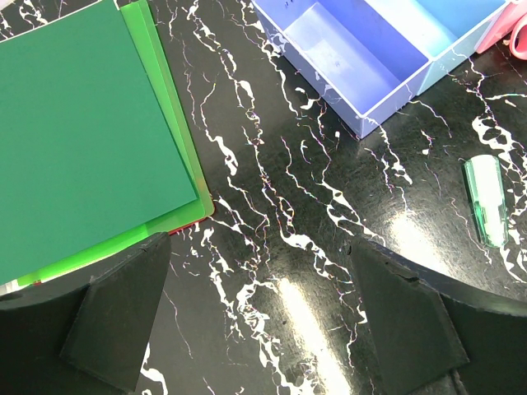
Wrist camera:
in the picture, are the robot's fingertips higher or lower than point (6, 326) higher
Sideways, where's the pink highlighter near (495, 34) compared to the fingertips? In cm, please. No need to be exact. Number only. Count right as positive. 22
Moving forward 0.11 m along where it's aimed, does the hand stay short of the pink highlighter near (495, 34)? yes
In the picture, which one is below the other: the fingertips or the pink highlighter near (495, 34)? the fingertips
